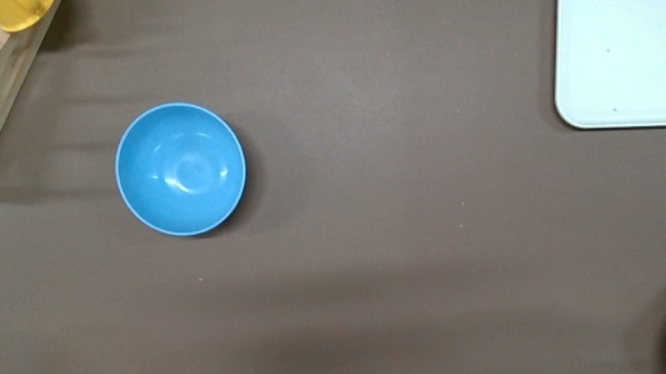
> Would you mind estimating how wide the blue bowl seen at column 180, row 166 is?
Approx. 13.3cm
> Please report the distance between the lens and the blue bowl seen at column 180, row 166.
Approx. 53.6cm
